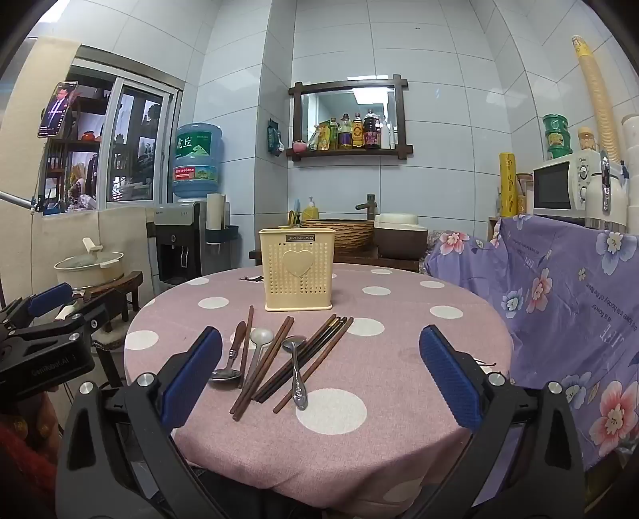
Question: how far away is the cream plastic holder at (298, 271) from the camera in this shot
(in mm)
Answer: About 455 mm.

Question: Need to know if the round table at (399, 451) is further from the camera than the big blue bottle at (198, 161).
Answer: No.

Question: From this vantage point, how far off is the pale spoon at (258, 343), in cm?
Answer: About 33.2 cm.

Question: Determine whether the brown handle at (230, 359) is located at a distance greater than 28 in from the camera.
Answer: No.

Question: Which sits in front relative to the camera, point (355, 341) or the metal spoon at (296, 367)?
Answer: The metal spoon at (296, 367).

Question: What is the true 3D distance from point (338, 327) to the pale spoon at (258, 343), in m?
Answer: About 0.136 m.

